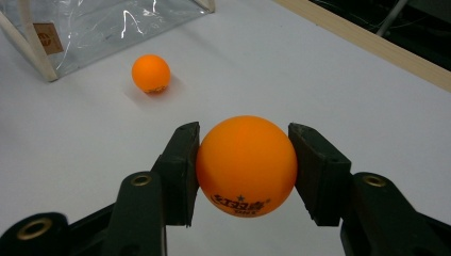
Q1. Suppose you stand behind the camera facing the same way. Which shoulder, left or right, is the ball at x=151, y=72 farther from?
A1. Right.

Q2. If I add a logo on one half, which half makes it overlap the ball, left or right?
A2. Left.

